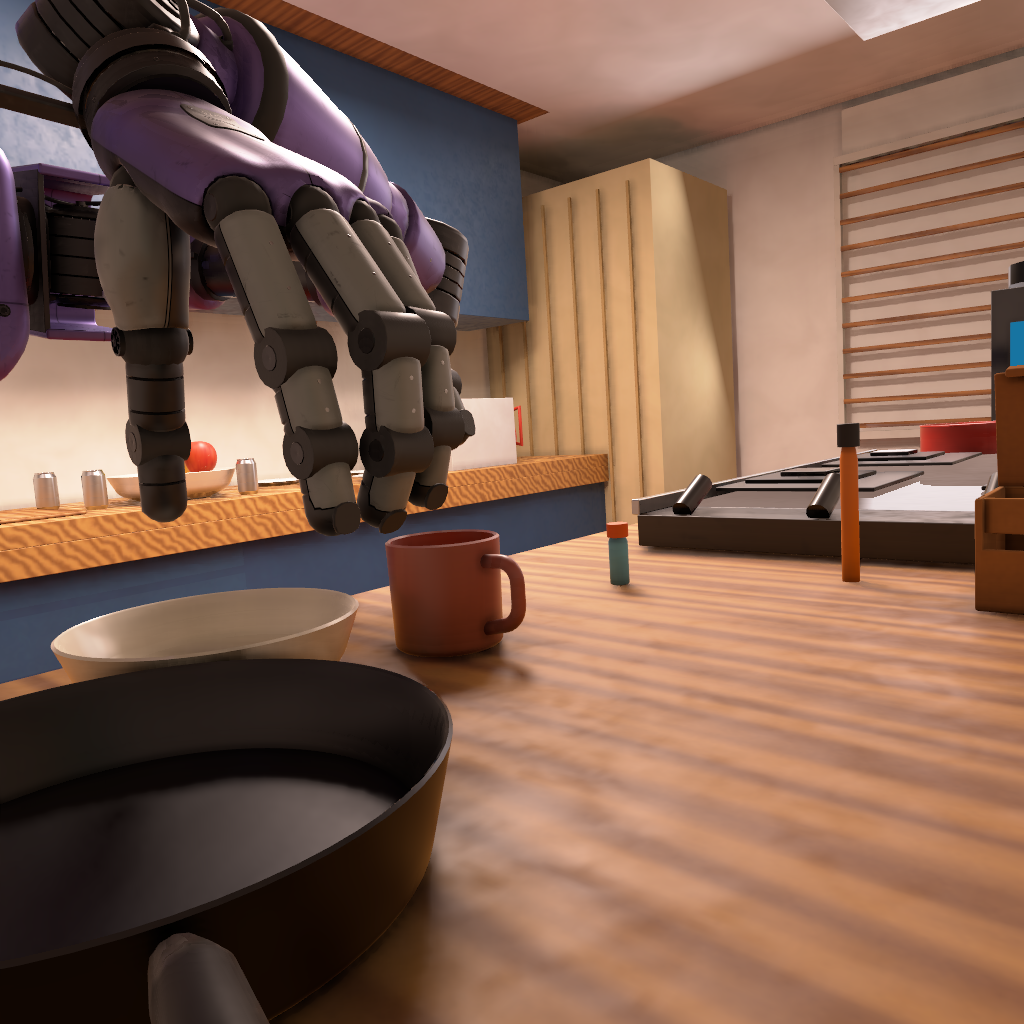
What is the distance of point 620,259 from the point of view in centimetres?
390.5

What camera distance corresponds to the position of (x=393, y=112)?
3352 mm

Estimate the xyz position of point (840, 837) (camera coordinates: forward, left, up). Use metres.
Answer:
(0.315, -0.130, -0.129)

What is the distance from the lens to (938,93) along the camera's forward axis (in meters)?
3.692

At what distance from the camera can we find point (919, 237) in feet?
12.633

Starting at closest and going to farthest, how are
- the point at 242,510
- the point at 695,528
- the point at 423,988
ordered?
the point at 423,988
the point at 695,528
the point at 242,510

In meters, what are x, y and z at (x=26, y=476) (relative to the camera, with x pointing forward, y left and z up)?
(2.756, 1.681, 0.123)

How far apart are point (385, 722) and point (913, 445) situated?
4.162 meters

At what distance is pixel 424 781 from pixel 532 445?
4.129 metres

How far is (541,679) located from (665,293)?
11.862ft

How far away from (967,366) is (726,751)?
12.949 ft

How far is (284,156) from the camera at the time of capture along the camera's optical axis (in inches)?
15.90

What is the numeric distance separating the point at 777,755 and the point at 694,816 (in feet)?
0.252

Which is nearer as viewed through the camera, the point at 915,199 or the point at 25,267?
the point at 25,267

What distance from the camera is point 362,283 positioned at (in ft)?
1.219

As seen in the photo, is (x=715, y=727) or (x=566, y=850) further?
(x=715, y=727)

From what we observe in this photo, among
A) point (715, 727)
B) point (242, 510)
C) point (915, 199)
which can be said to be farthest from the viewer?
point (915, 199)

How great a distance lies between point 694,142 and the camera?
4451 millimetres

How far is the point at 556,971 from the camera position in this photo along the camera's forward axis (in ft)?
0.815

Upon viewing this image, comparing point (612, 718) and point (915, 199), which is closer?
point (612, 718)

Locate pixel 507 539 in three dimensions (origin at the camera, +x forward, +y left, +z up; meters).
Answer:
(3.553, 0.020, -0.123)

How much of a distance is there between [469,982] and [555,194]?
13.965ft

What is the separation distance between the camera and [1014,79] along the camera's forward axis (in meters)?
3.500
